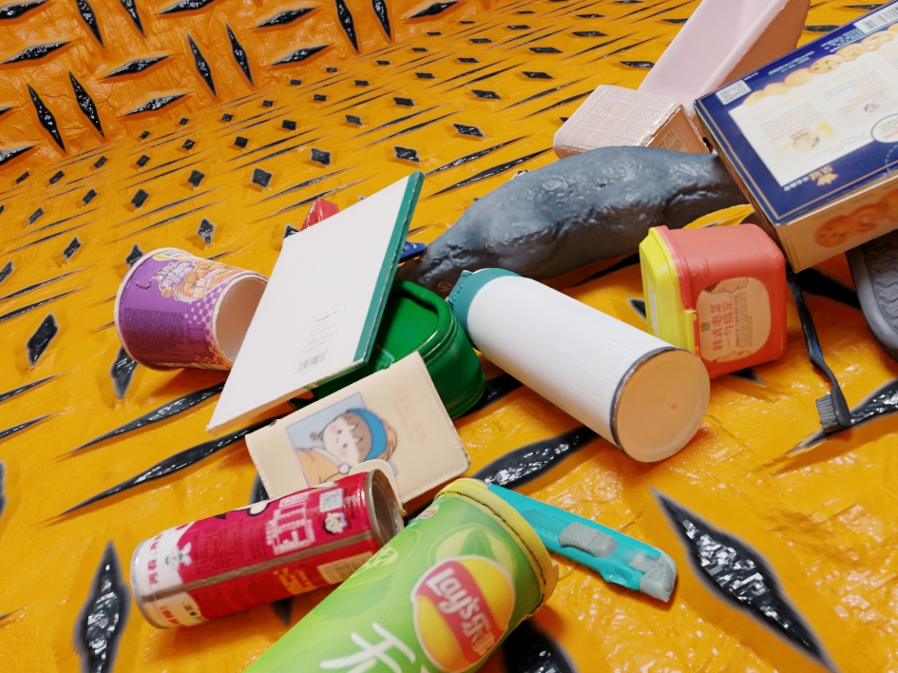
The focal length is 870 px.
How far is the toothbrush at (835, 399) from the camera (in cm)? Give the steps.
Edges: (787, 271), (840, 431)
Physical span parallel to the image plane: about 10.4 cm
Span in the image = sqrt((840 - 787)^2 + (431 - 271)^2) = 169 px
Distance from the camera = focal length * physical span / span in the image = 870 * 10.4 / 169 = 53.5 cm
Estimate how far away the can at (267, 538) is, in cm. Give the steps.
Edges: (132, 592), (401, 512)
Physical span parallel to the image plane: about 15.0 cm
Span in the image = sqrt((401 - 132)^2 + (592 - 512)^2) = 281 px
Distance from the camera = focal length * physical span / span in the image = 870 * 15.0 / 281 = 46.4 cm
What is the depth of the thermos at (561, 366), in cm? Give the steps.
Edges: (461, 273), (697, 431)
Physical span parallel to the image plane: about 18.4 cm
Span in the image = sqrt((697 - 461)^2 + (431 - 273)^2) = 284 px
Distance from the camera = focal length * physical span / span in the image = 870 * 18.4 / 284 = 56.4 cm
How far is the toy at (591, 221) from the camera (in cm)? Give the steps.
Edges: (396, 277), (729, 173)
Physical span parallel to the image plane: about 28.0 cm
Span in the image = sqrt((729 - 396)^2 + (277 - 173)^2) = 349 px
Distance from the camera = focal length * physical span / span in the image = 870 * 28.0 / 349 = 69.8 cm
